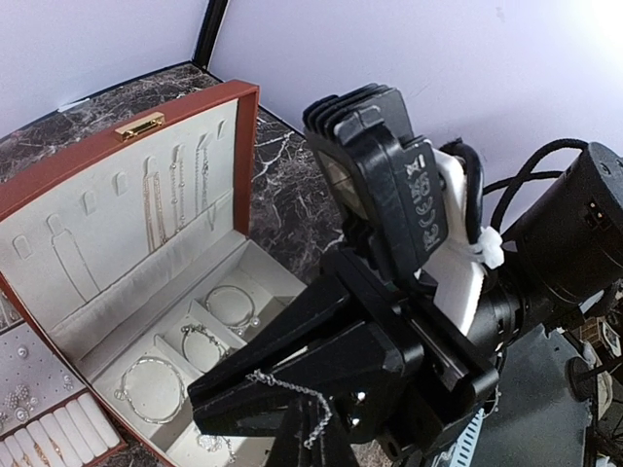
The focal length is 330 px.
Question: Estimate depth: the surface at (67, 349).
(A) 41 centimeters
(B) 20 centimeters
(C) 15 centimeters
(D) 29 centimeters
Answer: B

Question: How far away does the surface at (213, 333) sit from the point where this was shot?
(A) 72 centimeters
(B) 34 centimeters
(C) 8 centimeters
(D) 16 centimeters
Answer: B

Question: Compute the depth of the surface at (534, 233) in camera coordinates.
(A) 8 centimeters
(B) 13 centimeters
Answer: B

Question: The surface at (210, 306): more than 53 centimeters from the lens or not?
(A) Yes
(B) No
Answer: B

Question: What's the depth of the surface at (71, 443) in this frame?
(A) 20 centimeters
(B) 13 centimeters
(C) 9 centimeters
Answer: A

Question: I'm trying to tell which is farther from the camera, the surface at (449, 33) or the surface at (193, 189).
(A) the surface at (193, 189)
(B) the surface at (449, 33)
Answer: B

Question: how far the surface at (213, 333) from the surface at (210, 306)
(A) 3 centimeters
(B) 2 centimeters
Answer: A

